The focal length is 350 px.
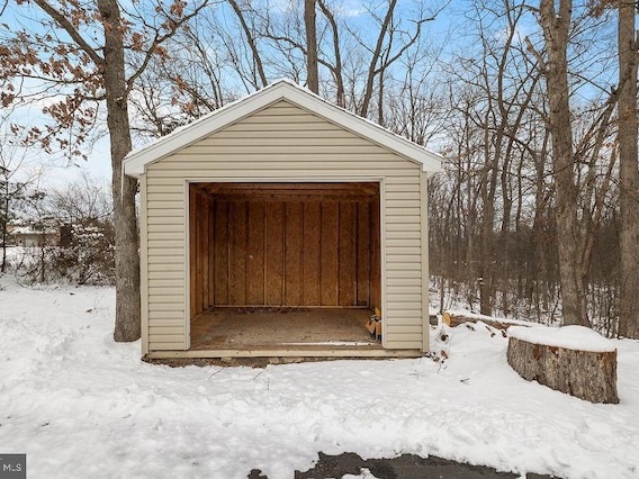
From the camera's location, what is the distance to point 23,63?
15.9 ft

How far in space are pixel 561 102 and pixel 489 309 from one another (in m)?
7.11

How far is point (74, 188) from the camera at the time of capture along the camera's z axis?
12698 mm

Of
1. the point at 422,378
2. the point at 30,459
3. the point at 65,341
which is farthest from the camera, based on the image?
the point at 65,341

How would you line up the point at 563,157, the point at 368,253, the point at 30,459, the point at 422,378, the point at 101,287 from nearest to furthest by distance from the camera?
the point at 30,459 < the point at 422,378 < the point at 563,157 < the point at 368,253 < the point at 101,287

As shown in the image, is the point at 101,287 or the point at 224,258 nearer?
the point at 224,258

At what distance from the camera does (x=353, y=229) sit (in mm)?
7745

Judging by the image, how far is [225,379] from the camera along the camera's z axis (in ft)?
13.1

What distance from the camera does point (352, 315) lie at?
6928mm

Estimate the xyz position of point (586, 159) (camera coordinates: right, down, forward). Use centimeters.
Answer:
(695, -210, 929)

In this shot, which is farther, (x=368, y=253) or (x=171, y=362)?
(x=368, y=253)

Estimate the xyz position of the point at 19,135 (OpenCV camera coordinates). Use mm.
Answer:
(-5029, -1745, 5650)

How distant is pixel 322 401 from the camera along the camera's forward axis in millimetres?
3390

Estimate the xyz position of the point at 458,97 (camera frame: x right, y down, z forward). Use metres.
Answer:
(5.08, -5.22, 12.90)

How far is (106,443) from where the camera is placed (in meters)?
2.65

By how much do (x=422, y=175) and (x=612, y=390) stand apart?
9.80 feet

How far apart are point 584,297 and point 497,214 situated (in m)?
7.65

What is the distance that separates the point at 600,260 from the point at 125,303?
13.3 m

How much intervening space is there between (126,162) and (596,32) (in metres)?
10.5

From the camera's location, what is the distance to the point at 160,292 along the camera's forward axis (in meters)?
4.48

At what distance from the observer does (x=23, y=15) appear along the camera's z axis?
4.88m

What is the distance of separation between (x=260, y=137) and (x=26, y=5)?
3.98 m

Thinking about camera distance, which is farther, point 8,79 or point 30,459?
point 8,79
